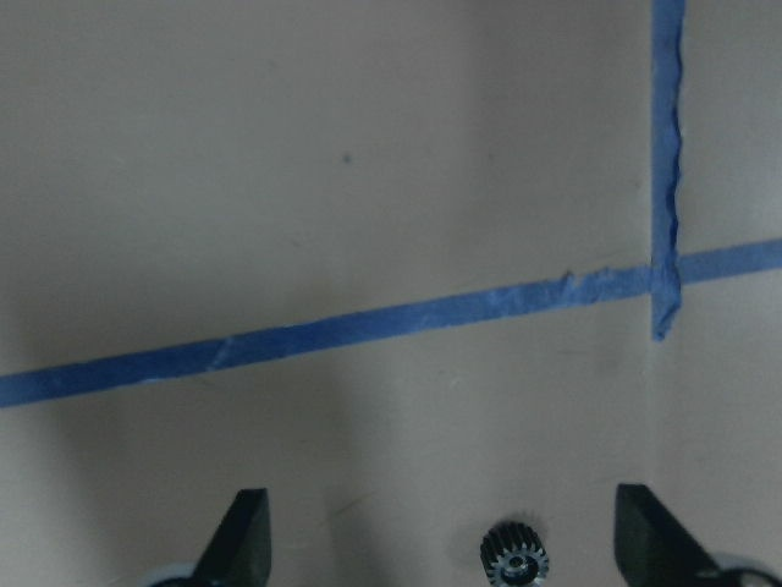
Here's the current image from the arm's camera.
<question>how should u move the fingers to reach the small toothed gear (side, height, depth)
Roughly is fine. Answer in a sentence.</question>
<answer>Move 3 centimetres to the right, 4 centimetres down and 3 centimetres forward.</answer>
